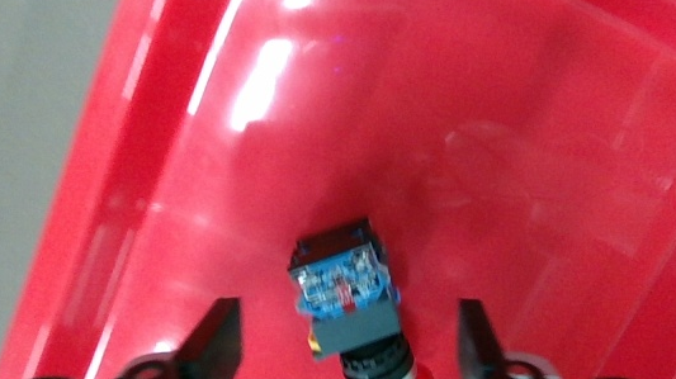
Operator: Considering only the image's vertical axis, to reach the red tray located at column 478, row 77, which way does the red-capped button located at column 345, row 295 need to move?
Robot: up
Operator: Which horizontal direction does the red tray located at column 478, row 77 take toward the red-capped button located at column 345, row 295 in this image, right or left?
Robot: left
